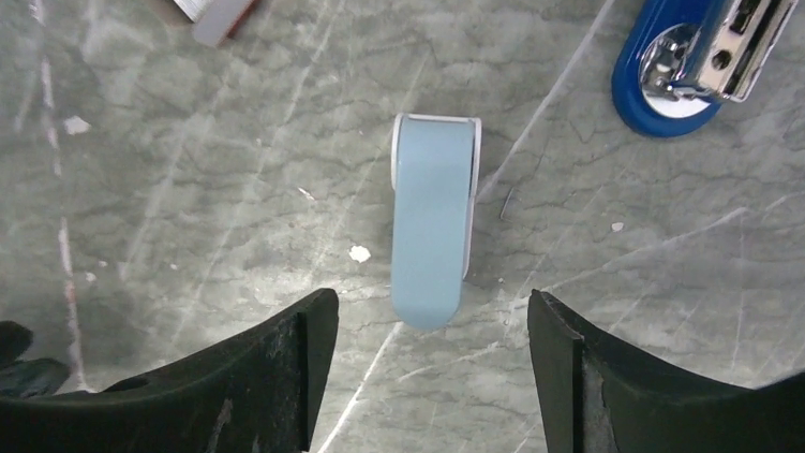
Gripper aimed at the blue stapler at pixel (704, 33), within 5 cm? no
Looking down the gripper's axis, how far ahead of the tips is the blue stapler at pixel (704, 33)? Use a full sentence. The remaining forward travel before the fingers are even with the blue stapler at pixel (704, 33) is 4.7 cm.
